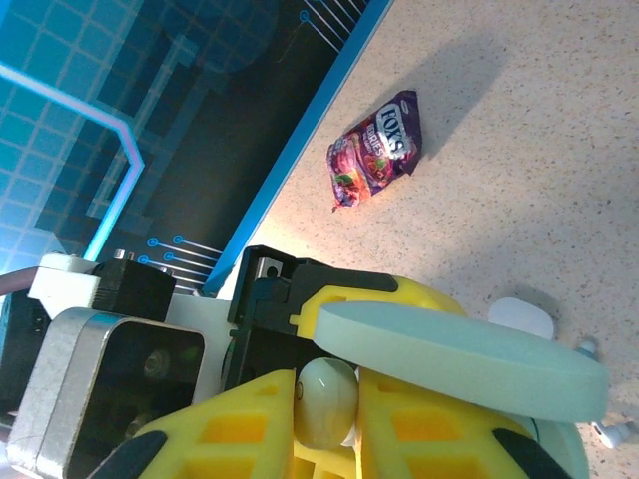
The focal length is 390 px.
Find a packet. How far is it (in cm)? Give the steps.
Location: (374, 150)
Edge pixels: (333, 187), (420, 122)
Size in pixels = √((420 − 333)² + (187 − 122)²) = 109 px
True size ≈ 14.7 cm
Depth = focal length × true size ÷ size in pixels = 390 × 14.7 ÷ 109 = 52.6 cm
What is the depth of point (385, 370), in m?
0.074
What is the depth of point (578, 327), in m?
0.356
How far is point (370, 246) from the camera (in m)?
0.529
